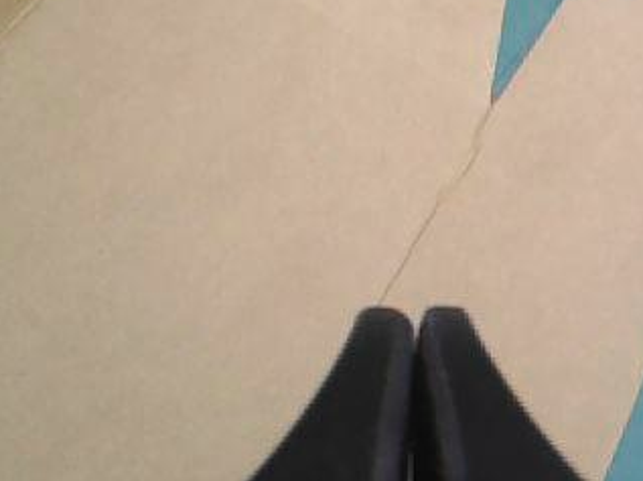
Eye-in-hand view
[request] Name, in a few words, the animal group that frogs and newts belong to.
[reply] They are amphibians.
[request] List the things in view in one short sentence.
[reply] A tan, cardboard-like surface with a thin crease or seam, patches of teal, and two dark gripper fingers are in view.
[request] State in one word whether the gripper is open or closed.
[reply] Closed
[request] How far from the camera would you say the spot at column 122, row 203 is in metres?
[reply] approximately 0.395 m
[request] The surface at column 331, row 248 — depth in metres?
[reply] approximately 0.394 m
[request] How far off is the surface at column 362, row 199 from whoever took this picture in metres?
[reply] approximately 0.402 m
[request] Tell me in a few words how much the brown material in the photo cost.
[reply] Can't tell from the photo.
